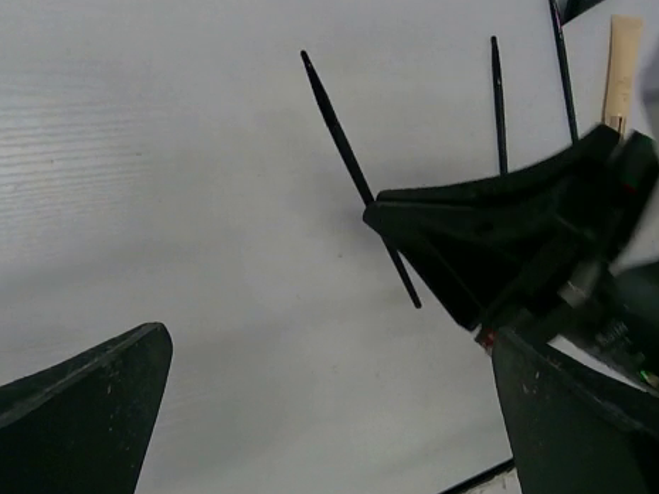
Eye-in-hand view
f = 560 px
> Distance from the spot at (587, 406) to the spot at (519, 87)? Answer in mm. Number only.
398
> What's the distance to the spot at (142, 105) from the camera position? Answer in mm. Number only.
301
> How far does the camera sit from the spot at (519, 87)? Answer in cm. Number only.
43.8
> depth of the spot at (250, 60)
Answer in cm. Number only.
33.0
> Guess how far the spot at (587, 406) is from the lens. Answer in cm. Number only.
8.7
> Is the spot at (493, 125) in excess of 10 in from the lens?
Yes.
